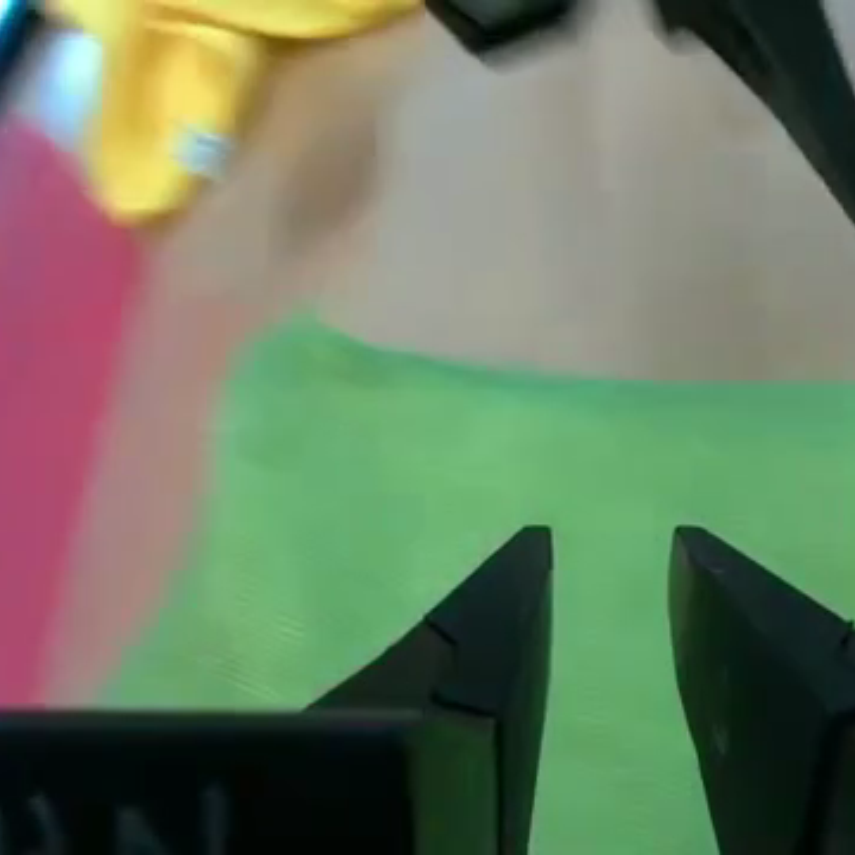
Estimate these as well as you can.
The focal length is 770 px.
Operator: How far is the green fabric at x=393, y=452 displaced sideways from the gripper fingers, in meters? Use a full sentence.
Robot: The left-right offset of the green fabric with respect to the end effector is 0.059 meters left.
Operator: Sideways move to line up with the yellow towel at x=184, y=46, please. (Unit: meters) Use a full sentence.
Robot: The sideways correction needed to align the end effector with the yellow towel is 0.191 meters left.
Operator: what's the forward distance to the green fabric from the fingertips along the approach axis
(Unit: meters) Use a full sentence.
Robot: Projected onto the approach axis, the distance from the fingertips to the green fabric comes to 0.131 meters.
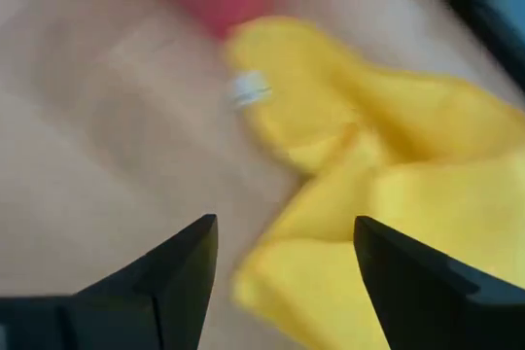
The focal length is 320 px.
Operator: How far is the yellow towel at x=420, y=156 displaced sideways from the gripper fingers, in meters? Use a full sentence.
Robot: The left-right offset of the yellow towel with respect to the end effector is 0.091 meters right.
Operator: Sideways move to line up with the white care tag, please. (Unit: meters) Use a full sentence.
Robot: The sideways correction needed to align the end effector with the white care tag is 0.019 meters left.
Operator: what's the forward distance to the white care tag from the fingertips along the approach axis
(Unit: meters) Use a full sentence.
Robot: Projected onto the approach axis, the distance from the fingertips to the white care tag comes to 0.121 meters.
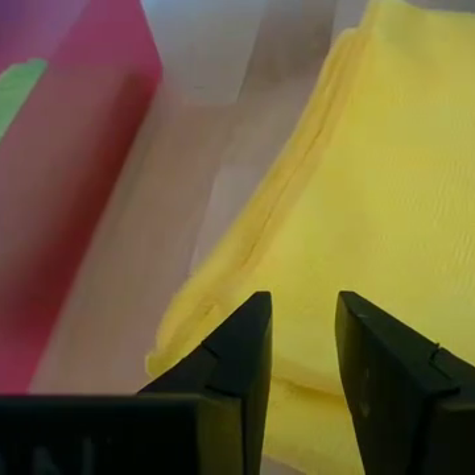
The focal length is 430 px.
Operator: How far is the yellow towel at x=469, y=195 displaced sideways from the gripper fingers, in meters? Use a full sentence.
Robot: The left-right offset of the yellow towel with respect to the end effector is 0.070 meters right.
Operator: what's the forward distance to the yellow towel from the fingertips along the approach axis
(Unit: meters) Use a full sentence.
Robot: Projected onto the approach axis, the distance from the fingertips to the yellow towel comes to 0.066 meters.
